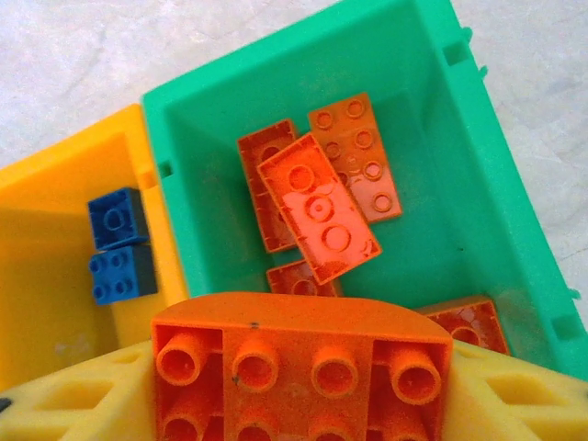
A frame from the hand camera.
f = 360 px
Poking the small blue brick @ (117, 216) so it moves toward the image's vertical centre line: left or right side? left
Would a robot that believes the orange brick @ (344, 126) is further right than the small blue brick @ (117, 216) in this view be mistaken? no
